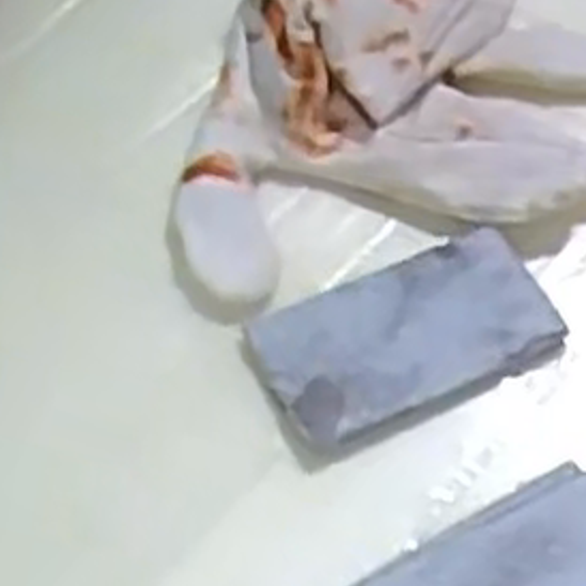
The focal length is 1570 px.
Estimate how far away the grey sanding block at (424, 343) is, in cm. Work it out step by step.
Opposite edges: (271, 396), (536, 280)
Real size ≈ 7.7 cm
Size in pixels = √((536 - 271)² + (396 - 280)²) = 289 px
Distance from the camera = focal length × real size / size in pixels = 1570 × 7.7 / 289 = 41.8 cm
